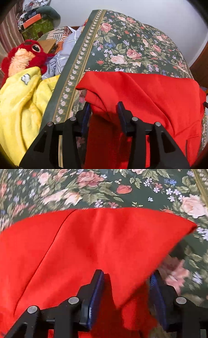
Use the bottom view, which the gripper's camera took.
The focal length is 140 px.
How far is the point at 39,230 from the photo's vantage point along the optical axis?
0.550 feet

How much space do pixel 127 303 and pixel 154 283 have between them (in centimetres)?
3.2

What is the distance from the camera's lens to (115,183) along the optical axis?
0.24 m

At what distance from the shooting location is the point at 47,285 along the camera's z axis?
0.14 m

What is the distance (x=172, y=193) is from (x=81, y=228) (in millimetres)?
183

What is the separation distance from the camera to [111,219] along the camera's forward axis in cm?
15.3

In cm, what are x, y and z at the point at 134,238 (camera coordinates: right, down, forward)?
(2.9, -1.4, 13.0)

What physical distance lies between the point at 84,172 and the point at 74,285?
230 mm

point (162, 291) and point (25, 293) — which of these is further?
point (25, 293)

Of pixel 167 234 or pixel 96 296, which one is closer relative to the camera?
pixel 96 296

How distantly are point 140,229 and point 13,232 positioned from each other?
18.0cm

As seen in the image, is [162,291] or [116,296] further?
[116,296]

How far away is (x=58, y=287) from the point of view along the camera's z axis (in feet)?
0.45

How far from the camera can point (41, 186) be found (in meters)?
0.36

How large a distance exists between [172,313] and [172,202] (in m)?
0.21

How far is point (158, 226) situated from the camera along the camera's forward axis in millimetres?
123

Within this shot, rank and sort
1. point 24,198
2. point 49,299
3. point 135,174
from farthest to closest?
point 24,198
point 135,174
point 49,299

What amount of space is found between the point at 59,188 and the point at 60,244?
0.22m

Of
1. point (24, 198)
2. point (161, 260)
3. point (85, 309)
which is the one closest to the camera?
point (85, 309)

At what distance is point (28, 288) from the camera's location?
0.470ft

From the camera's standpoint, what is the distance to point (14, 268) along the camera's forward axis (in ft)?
0.51

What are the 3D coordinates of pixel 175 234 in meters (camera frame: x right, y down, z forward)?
(0.065, -0.017, 0.113)

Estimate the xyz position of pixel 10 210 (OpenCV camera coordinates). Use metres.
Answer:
(-0.316, -0.128, 0.373)
